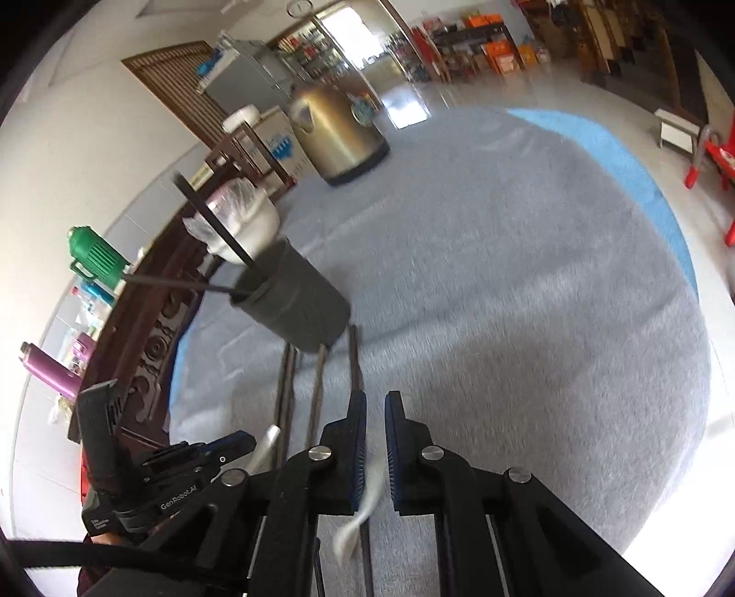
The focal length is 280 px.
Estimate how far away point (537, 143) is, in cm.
27.0
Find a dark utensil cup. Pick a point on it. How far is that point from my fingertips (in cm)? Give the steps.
Where the fingertips would meet: pixel (374, 402), depth ~ 12.9 cm
Dark utensil cup: pixel (297, 303), depth ~ 24.4 cm
Forward = object depth - fingertip depth = 24.4 - 12.9 = 11.5 cm
Right of the fingertips ~ -6.7 cm
Down from the fingertips ~ -5.5 cm
Straight-line distance = sqrt(forward**2 + right**2 + down**2) = sqrt(11.5**2 + (-6.7)**2 + (-5.5)**2) = 14.4 cm
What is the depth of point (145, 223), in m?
1.287
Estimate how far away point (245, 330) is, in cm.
40.2
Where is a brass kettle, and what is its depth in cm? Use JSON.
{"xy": [335, 131], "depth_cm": 41.7}
